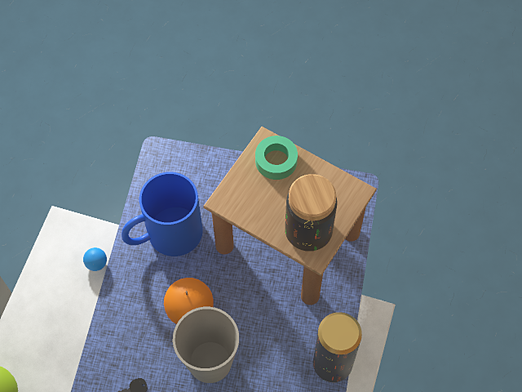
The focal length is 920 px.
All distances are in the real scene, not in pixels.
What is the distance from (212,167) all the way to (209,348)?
0.911ft

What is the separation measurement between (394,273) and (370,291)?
0.227ft

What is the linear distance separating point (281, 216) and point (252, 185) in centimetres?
5.7

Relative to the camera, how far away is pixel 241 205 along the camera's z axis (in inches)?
46.60

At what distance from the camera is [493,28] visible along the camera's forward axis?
2.348 meters

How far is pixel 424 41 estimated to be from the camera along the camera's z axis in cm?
233.1

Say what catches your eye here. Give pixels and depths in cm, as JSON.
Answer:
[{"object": "ball", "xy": [95, 259], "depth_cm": 126.3}]

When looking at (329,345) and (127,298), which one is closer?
(329,345)

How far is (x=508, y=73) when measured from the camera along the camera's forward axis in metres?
2.287

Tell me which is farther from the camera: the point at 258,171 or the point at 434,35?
the point at 434,35

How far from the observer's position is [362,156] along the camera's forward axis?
2183mm

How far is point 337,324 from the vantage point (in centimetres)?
111.4

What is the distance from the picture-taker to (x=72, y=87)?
7.449 feet

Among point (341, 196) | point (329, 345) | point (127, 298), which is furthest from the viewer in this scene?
point (127, 298)

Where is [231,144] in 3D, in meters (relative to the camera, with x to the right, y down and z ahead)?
(-0.071, -0.122, 2.198)

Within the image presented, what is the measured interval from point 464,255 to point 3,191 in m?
1.068

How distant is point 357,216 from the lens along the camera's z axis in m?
1.176

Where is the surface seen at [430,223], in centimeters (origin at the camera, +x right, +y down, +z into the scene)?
(38.7, 6.2, 210.5)
